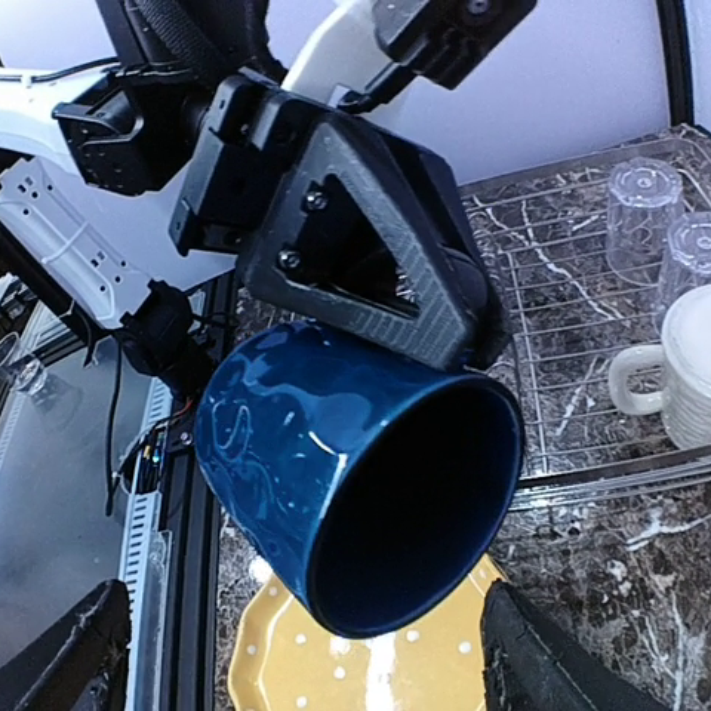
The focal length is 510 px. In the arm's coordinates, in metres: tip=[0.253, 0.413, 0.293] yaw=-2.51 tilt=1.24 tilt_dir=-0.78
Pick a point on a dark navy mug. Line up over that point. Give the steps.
Dark navy mug: at (353, 459)
Going straight down, the gripper lands at: (464, 685)
Offset right in the image ~ 0.012 m (as if seen from straight overhead; perspective puts the point's pixel left of the landing spot)
Offset up in the image ~ 0.035 m
Image right, in the arm's axes = (cos(yaw), sin(yaw)) = (cos(-2.51), sin(-2.51)) = (-0.807, -0.590)
Image up, in the arm's axes = (-sin(yaw), cos(yaw)) = (0.590, -0.807)
Move = offset right * image right + offset up * image up = 0.012 * (-0.807, -0.590) + 0.035 * (0.590, -0.807) = (0.011, -0.035) m
Target = tip + move = (0.253, 0.413) + (0.011, -0.035) = (0.264, 0.378) m
Length of the move = sqrt(0.011**2 + (-0.035)**2) = 0.037 m
Lined up before the move (within 0.02 m)? 0.037 >= 0.02, so no
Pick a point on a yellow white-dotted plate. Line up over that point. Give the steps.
Yellow white-dotted plate: at (291, 665)
Going straight down, the gripper lands at: (464, 685)
Offset right in the image ~ -0.114 m
Offset up in the image ~ 0.027 m
Image right, in the arm's axes = (cos(yaw), sin(yaw)) = (cos(-2.51), sin(-2.51)) = (-0.807, -0.590)
Image up, in the arm's axes = (-sin(yaw), cos(yaw)) = (0.590, -0.807)
Move = offset right * image right + offset up * image up = -0.114 * (-0.807, -0.590) + 0.027 * (0.590, -0.807) = (0.108, 0.045) m
Target = tip + move = (0.253, 0.413) + (0.108, 0.045) = (0.361, 0.458) m
Length of the move = sqrt(0.108**2 + 0.045**2) = 0.117 m
Lined up before the move (within 0.02 m)? 0.117 >= 0.02, so no
